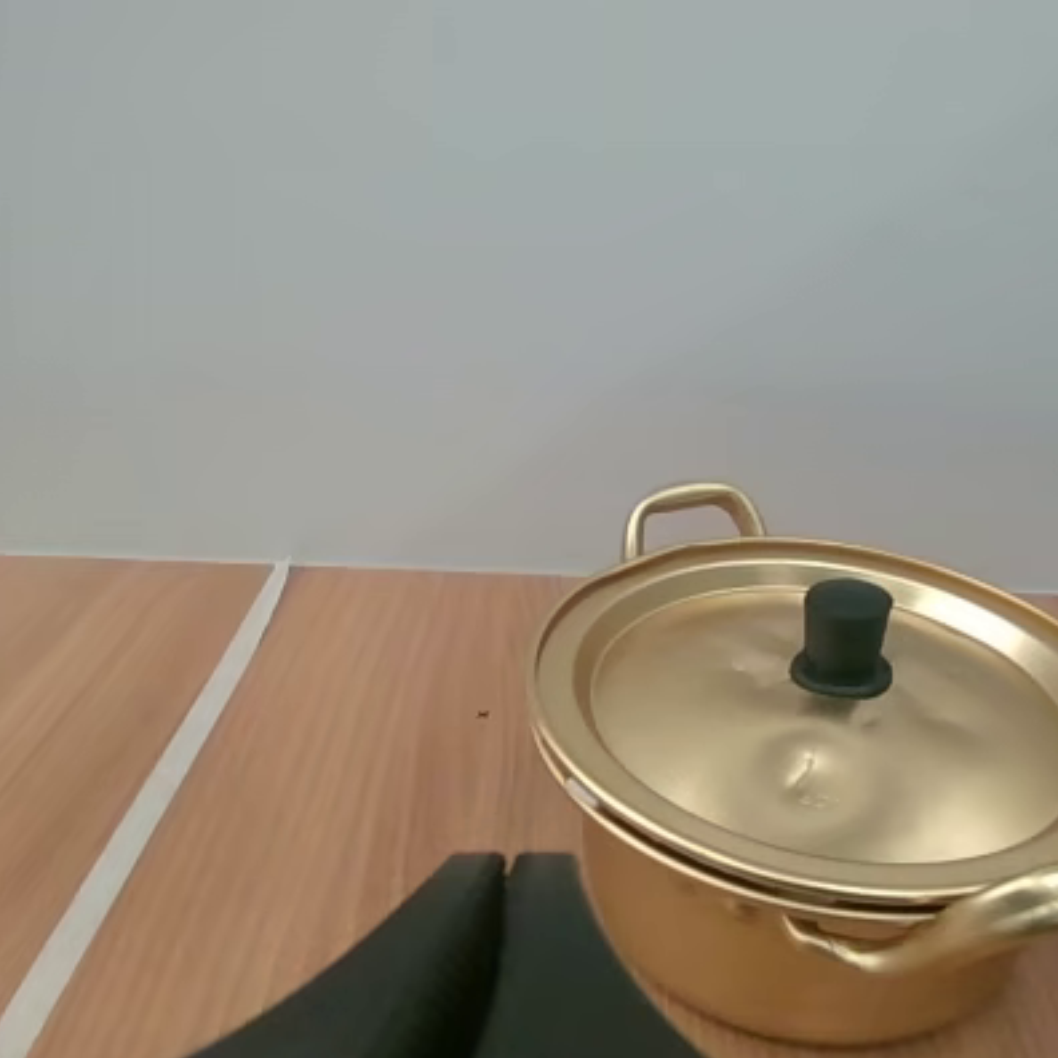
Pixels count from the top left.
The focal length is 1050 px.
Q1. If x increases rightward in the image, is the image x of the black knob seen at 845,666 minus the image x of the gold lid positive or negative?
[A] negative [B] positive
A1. [A]

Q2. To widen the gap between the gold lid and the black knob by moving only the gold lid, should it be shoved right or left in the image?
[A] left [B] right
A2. [B]

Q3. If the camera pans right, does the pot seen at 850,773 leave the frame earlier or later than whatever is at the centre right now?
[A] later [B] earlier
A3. [A]

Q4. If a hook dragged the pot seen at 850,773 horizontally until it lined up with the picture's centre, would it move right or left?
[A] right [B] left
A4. [B]

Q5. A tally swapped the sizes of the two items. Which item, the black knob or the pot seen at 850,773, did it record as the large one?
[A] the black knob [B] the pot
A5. [A]

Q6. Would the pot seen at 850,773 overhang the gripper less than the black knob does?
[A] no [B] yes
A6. [A]

